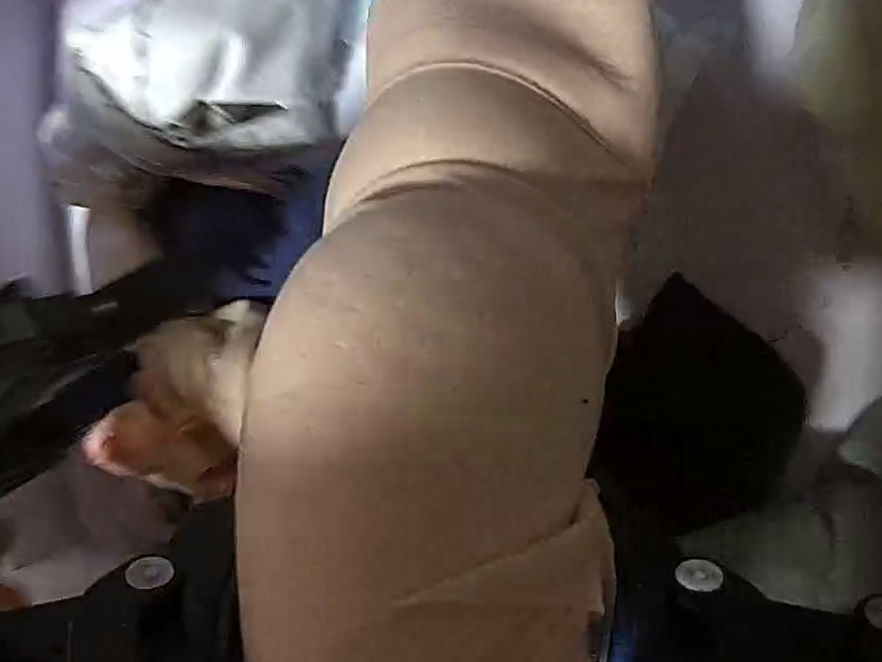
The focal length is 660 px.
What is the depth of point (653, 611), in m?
0.07
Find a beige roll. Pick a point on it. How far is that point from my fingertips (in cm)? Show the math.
Where the fingertips would meet: at (419, 457), depth ≈ 12.9 cm
Beige roll: at (459, 295), depth ≈ 8.7 cm
Ahead = object depth − fingertip depth = 8.7 − 12.9 = -4.2 cm
Right of the fingertips ≈ 0.5 cm
Down from the fingertips ≈ -3.4 cm
Distance = √(ahead² + right² + down²) = √((-4.2)² + 0.5² + (-3.4)²) = 5.4 cm
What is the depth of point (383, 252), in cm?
8.9
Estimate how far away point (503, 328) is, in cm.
8.6
